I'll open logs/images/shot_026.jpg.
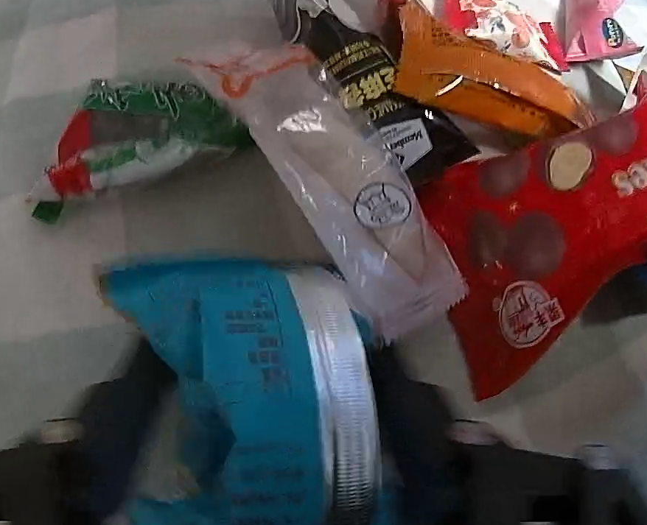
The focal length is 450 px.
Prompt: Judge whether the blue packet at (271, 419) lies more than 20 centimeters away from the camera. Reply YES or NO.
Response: NO

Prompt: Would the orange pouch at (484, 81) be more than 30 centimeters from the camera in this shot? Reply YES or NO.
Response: NO

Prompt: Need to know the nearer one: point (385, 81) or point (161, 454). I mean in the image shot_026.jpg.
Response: point (161, 454)

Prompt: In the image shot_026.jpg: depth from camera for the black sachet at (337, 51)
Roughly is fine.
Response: approx. 14 centimeters

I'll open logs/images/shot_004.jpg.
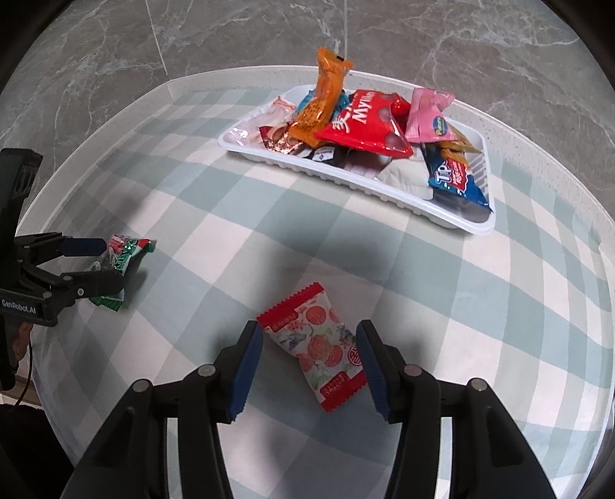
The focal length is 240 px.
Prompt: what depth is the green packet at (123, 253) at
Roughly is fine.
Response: approx. 16 centimeters

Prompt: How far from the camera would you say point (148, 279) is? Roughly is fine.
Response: approx. 16 centimeters

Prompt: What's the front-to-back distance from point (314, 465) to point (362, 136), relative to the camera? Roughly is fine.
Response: approx. 6 centimeters

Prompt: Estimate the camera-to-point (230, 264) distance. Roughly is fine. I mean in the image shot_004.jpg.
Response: approx. 16 centimeters

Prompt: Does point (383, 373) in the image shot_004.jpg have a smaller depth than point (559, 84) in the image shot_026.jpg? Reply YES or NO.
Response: YES

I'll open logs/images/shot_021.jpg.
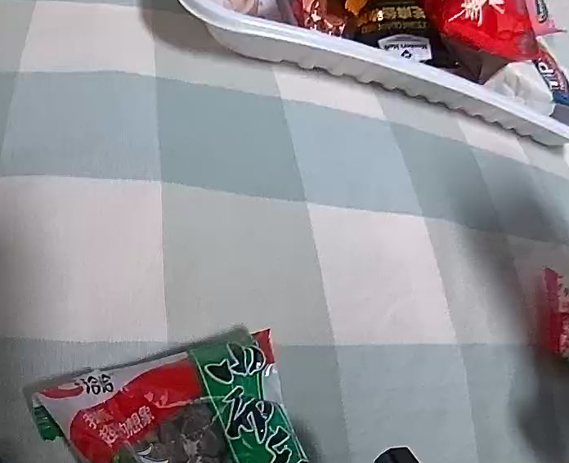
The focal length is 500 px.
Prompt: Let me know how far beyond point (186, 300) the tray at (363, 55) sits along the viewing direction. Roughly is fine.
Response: approx. 6 centimeters

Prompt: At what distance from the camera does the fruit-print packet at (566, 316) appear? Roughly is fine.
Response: approx. 20 centimeters

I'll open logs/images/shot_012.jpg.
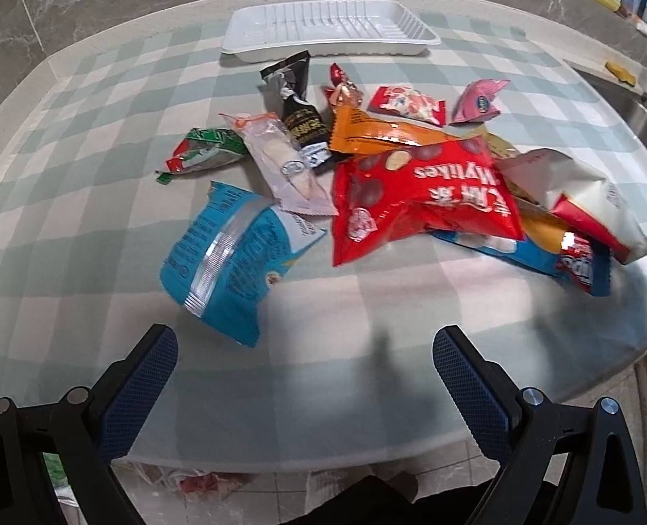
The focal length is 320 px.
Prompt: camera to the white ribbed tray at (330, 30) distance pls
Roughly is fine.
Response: approx. 38 centimeters

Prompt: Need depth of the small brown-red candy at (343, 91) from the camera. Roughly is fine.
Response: approx. 24 centimeters

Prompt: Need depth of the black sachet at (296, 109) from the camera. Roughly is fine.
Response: approx. 22 centimeters

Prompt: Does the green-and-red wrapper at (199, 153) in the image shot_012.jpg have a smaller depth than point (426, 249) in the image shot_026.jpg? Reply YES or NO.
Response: NO

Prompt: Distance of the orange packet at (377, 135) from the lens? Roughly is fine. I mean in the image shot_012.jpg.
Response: approx. 20 centimeters

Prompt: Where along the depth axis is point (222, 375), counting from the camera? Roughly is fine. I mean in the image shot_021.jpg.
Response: approx. 12 centimeters

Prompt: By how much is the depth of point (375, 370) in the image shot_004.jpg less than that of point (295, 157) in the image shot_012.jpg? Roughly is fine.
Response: 11 centimeters

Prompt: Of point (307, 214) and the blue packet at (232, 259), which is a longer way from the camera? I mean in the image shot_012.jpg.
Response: point (307, 214)

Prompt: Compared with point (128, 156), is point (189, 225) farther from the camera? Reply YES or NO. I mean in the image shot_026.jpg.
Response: YES

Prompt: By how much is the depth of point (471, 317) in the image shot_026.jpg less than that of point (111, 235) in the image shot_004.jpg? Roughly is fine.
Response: 6 centimeters

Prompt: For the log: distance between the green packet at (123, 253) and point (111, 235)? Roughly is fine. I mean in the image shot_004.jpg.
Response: approx. 7 centimeters

